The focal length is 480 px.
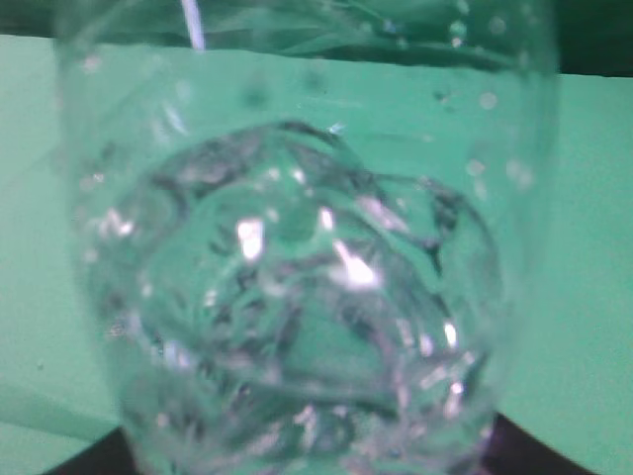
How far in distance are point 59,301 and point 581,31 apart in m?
0.41

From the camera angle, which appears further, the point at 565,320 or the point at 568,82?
the point at 568,82

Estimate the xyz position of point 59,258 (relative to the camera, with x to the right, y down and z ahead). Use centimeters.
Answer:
(-11.9, 1.8, 22.4)

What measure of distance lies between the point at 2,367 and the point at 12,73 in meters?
0.32

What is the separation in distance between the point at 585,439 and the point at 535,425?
1.4cm

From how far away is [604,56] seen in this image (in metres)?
0.40

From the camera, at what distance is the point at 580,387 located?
0.528ft

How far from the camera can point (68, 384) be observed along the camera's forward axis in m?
0.17

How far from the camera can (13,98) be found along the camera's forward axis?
36.9 centimetres

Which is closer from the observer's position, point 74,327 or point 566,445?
point 566,445

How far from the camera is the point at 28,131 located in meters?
0.33

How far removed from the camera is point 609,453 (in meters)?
0.14

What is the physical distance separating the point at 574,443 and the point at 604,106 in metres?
0.25

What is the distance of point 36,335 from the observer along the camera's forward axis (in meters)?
0.19

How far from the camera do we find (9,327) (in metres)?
0.19

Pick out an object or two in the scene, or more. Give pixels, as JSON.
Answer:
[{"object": "bottle", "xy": [298, 268]}]

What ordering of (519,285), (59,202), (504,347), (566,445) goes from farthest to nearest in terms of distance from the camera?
(59,202)
(519,285)
(504,347)
(566,445)

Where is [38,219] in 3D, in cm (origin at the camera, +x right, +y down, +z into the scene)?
(-14.3, 0.0, 24.9)
